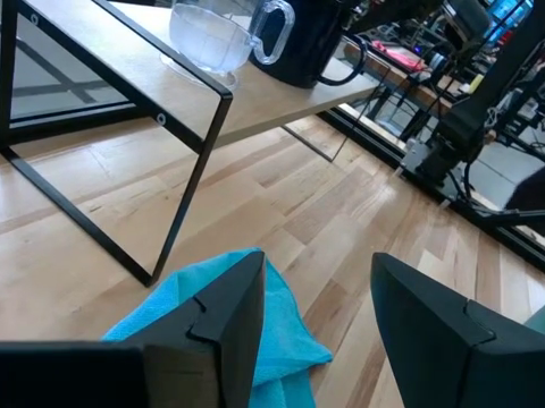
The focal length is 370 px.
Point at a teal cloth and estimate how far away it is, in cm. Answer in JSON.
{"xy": [292, 351], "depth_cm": 30.6}
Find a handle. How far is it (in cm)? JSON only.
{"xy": [267, 60], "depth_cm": 29.3}
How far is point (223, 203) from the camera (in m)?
0.43
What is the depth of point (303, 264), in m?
0.41
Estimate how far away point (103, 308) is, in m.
0.28
